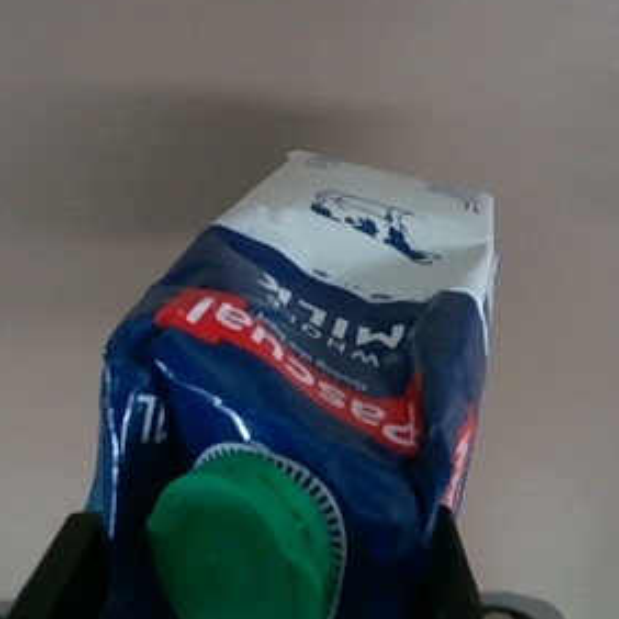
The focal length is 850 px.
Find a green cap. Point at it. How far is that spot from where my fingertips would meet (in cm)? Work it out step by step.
Where the fingertips would meet: pixel (259, 545), depth: about 16.4 cm
Green cap: pixel (244, 552), depth: about 12.7 cm
Ahead = object depth - fingertip depth = 12.7 - 16.4 = -3.7 cm
Right of the fingertips: about 0.0 cm
Down from the fingertips: about -1.2 cm
Distance = sqrt(ahead^2 + right^2 + down^2) = sqrt((-3.7)^2 + 0.0^2 + (-1.2)^2) = 3.9 cm
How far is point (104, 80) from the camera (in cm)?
48.9
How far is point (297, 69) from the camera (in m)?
0.473
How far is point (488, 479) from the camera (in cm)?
58.7
